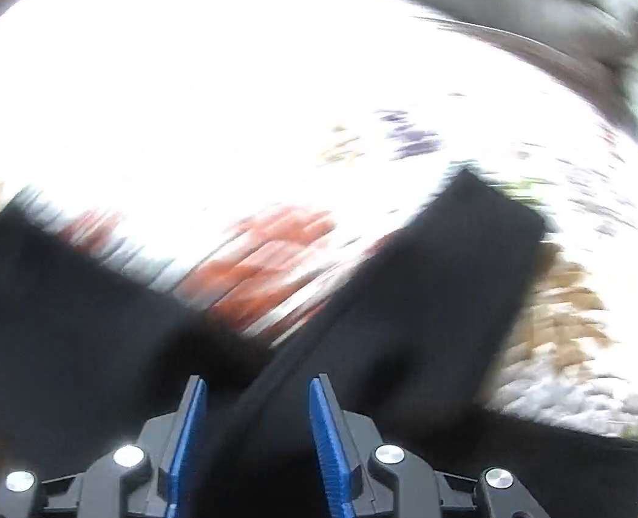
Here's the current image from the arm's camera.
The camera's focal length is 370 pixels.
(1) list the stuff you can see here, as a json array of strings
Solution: ["black fabric", "multicolored patterned cloth", "gripper fingers", "grey object in the corner"]
(2) How far away from the viewer does pixel column 335, row 180 sit? Measure in inches.
Solution: 12.9
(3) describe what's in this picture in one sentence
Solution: a gripper with blue-lined fingers is over some black fabric lying on a brightly lit, blurry surface with a colorful pattern.
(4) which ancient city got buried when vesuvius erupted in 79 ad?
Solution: pompeii (herculaneum was buried too)
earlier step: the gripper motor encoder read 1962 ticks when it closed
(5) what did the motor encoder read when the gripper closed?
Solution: 1962 ticks
(6) Tell me the distance from the viewpoint to the pants located at column 410, row 325. Measure in inches.
Solution: 10.2
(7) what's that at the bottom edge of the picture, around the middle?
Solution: it's a pair of dark grey gripper fingers with blue pads on the inside.
(8) Estimate depth: the quilt located at column 228, row 88. Measure in inches.
Solution: 15.9
